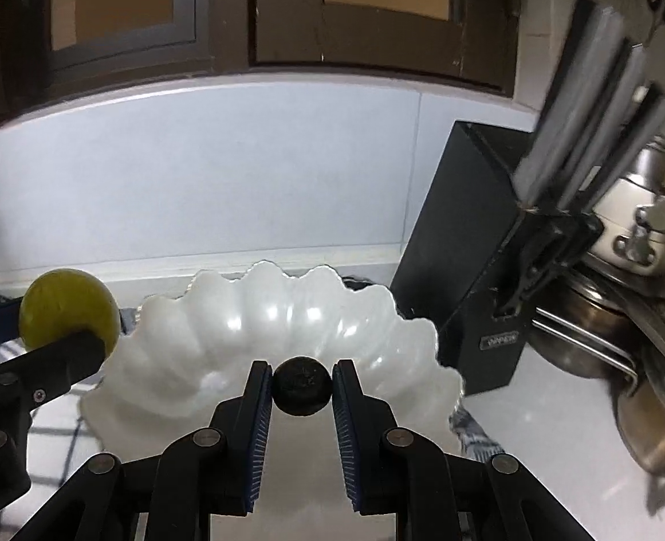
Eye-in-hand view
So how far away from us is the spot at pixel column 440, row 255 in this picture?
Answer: 29.4 cm.
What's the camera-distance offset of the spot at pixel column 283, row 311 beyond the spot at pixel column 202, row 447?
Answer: My estimate is 28.5 cm.
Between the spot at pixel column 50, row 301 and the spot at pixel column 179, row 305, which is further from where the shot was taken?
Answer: Looks like the spot at pixel column 179, row 305.
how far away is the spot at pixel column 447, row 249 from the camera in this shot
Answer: Roughly 28.3 cm from the viewpoint.
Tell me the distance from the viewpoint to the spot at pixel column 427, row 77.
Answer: Somewhere near 38.6 cm.
